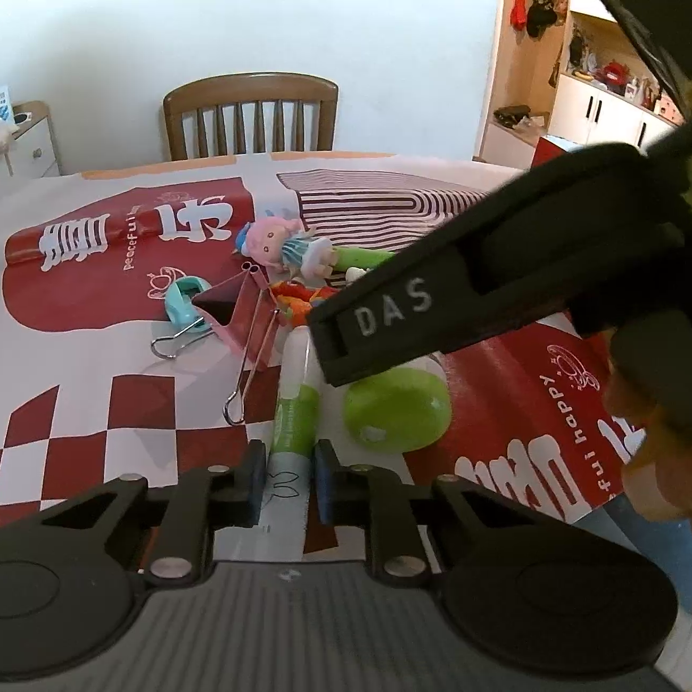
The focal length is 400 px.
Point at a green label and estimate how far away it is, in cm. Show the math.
Position in the image: (297, 417)
Edges: (275, 416), (317, 422)
Size in the image = √((317 − 275)² + (422 − 416)²) = 42 px
Physical size ≈ 1.7 cm
Distance = focal length × physical size / size in the image = 400 × 1.7 / 42 = 16.2 cm
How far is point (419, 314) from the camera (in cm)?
6.9
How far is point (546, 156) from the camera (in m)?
0.227
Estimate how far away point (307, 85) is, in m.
0.872
